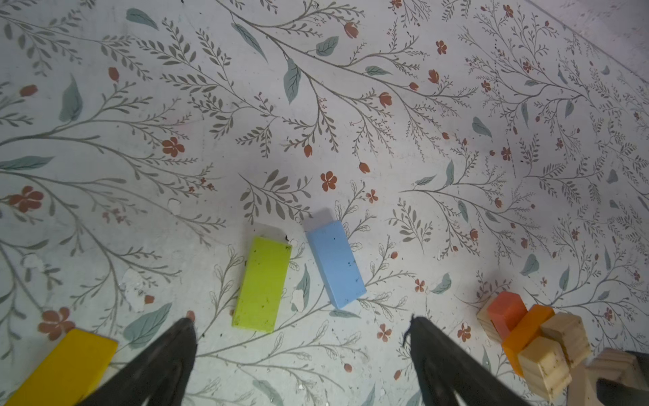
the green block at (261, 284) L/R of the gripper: Left
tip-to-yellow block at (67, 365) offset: Left 13.8 centimetres; down 5.2 centimetres; forward 1.8 centimetres
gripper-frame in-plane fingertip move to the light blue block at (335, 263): Right 2.6 centimetres; down 3.7 centimetres
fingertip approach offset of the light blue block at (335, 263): 8.2 centimetres
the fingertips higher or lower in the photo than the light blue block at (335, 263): Lower
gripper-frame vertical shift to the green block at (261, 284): Down 3.8 centimetres
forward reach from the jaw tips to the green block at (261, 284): 6.3 centimetres
